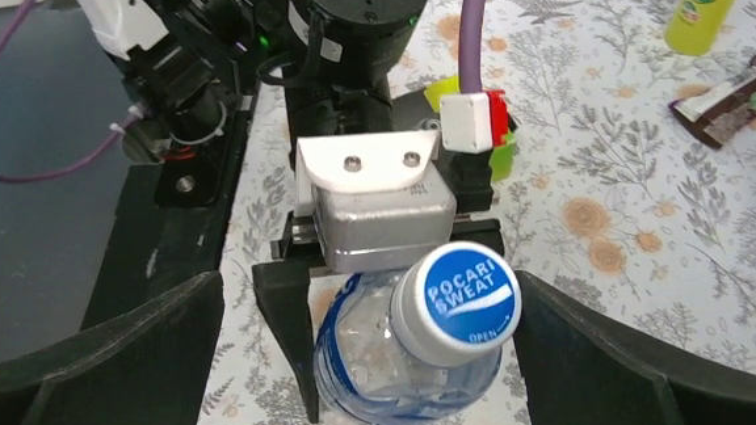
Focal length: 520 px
Is the blue-topped white cap at x=454, y=311 less broad than 0.7 inches?
A) Yes
B) No
B)
If the fingers spread to 2 inches, is the blue label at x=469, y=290 too wide for them?
A) Yes
B) No
B)
Camera directions only: what left/right, up/down and forward/back move takes the blue label at x=469, y=290 to the blue-topped white cap at x=454, y=311? Measure in inches.
left by 0.2 inches, down by 0.2 inches, back by 0.1 inches
